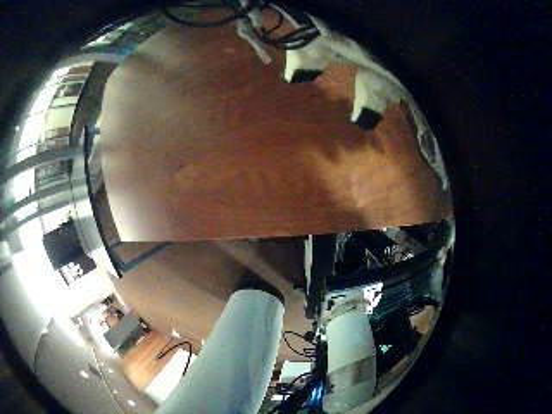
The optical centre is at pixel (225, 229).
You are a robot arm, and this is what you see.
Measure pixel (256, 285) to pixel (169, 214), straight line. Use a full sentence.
Taking depth into account, pixel (256, 285) and pixel (169, 214) are 108.5 centimetres apart.

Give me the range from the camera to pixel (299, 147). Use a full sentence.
Looking through the camera, pixel (299, 147) is about 9.6 centimetres away.

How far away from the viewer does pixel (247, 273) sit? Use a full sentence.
Pixel (247, 273) sits 105.6 centimetres from the camera.

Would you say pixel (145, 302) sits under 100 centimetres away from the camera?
Nope.

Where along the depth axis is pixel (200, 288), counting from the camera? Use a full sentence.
As far as I can tell, pixel (200, 288) is 140.6 centimetres from the camera.

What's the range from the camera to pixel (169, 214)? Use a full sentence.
The camera is separated from pixel (169, 214) by 18.7 centimetres.

